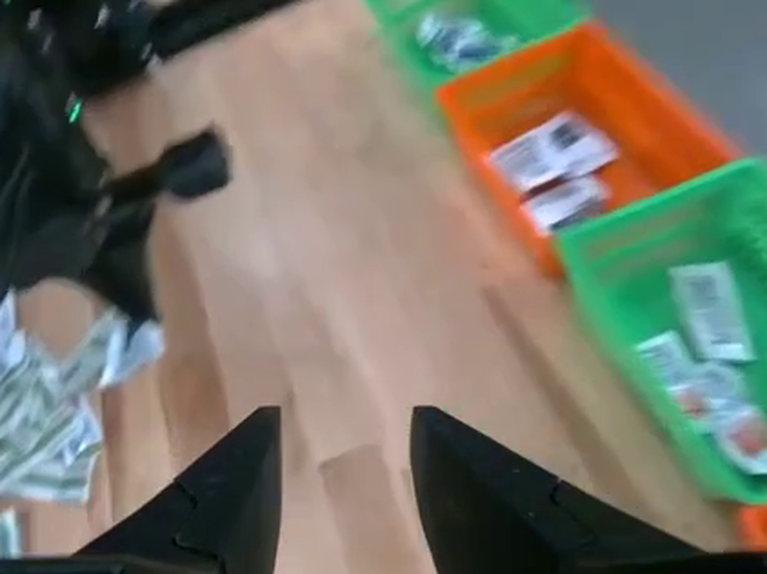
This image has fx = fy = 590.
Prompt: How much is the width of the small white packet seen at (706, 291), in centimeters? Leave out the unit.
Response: 2.9

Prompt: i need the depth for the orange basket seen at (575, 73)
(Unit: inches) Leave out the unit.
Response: 15.9

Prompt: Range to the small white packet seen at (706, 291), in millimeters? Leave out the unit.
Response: 323

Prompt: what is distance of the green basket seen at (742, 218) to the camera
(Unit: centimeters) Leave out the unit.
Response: 31.5

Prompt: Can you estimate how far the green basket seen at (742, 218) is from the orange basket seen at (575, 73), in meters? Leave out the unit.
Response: 0.155

